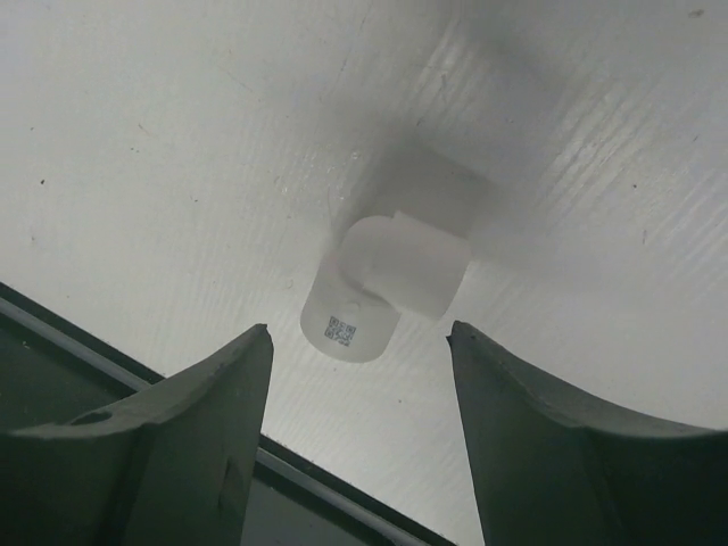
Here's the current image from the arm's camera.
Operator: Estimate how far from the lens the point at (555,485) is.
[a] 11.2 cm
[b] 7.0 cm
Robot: [b] 7.0 cm
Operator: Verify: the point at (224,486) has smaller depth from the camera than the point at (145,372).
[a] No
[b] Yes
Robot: [b] Yes
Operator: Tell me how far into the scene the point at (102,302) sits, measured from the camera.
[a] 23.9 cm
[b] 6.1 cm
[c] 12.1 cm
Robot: [a] 23.9 cm
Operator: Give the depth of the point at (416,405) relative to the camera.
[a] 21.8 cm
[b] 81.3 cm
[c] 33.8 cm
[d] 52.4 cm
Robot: [a] 21.8 cm
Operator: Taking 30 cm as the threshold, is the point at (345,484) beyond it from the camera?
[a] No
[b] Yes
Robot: [a] No
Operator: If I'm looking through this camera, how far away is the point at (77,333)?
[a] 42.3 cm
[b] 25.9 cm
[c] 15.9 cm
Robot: [b] 25.9 cm
